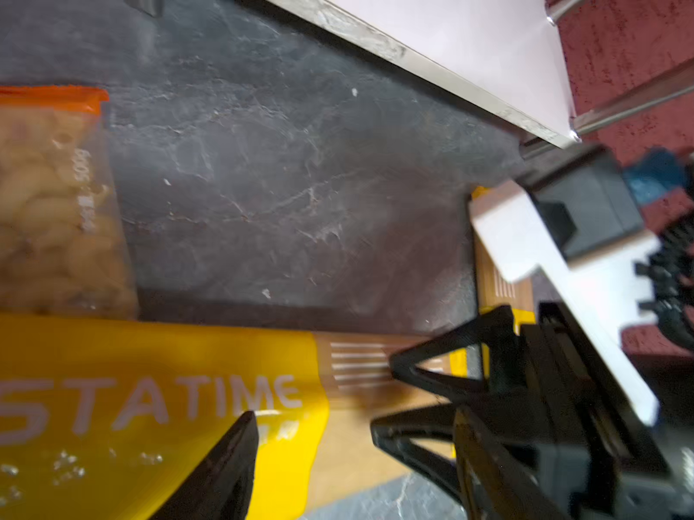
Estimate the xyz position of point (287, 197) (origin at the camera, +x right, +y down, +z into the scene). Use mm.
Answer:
(-41, -40, 205)

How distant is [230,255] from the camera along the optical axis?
17.8cm

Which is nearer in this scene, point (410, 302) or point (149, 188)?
point (149, 188)

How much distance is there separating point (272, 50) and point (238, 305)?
6.90 inches

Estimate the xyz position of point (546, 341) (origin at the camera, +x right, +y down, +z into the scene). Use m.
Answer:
(0.096, 0.037, 0.138)

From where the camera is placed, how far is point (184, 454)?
10.3cm

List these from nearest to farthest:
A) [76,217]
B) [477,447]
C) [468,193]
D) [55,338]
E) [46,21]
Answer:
[477,447] < [55,338] < [76,217] < [46,21] < [468,193]

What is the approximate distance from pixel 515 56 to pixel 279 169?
0.931 ft

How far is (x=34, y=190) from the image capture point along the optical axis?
0.380 feet

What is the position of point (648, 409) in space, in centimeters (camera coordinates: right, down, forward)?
(10.4, 4.8, 9.7)

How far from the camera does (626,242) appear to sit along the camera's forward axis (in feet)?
0.30

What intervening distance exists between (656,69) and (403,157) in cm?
49.6

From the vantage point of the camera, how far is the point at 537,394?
0.11 m

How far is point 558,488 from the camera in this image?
0.10m

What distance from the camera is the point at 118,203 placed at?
0.496ft

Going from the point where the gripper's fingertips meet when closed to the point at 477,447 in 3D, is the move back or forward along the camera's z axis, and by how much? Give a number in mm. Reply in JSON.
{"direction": "back", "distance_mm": 18}

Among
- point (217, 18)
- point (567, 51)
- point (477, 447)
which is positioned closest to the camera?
point (477, 447)

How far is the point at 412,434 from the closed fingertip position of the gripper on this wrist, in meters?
0.06

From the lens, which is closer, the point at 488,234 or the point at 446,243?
the point at 488,234

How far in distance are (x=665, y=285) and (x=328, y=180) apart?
191 millimetres

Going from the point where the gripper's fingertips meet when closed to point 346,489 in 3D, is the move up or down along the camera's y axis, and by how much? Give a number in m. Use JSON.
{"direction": "down", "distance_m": 0.067}

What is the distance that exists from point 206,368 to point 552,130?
1.339ft

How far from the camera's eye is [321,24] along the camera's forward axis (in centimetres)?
17.7

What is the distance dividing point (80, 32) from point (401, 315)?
25.5 cm

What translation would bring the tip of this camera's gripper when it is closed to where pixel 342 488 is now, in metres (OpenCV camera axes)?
(-0.005, 0.065, 0.065)

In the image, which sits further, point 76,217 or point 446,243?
point 446,243

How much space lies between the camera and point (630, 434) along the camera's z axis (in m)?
0.09
